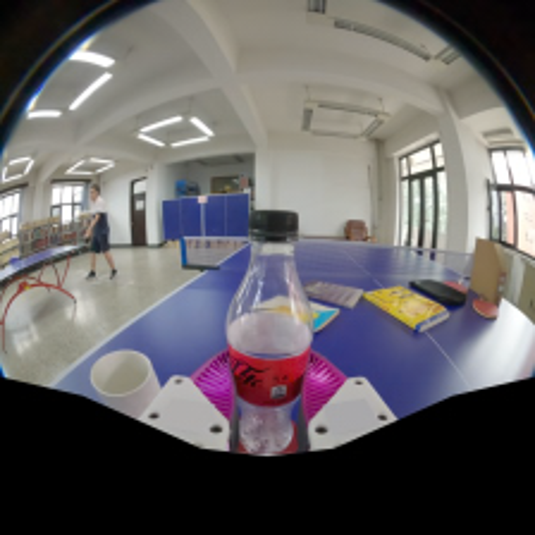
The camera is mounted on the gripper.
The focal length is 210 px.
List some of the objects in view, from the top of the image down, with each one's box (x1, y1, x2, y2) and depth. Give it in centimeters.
1. blue partition panel: [225, 193, 248, 236]; 602.5 cm
2. blue partition panel: [205, 196, 227, 236]; 616.6 cm
3. blue partition panel: [179, 196, 201, 236]; 619.0 cm
4. blue partition panel: [162, 201, 182, 241]; 627.1 cm
5. brown chair: [344, 220, 370, 241]; 570.4 cm
6. table tennis net: [179, 236, 248, 270]; 100.3 cm
7. gray notebook: [303, 282, 363, 308]; 66.5 cm
8. yellow book: [363, 287, 449, 332]; 48.5 cm
9. white cup: [91, 351, 160, 418]; 20.3 cm

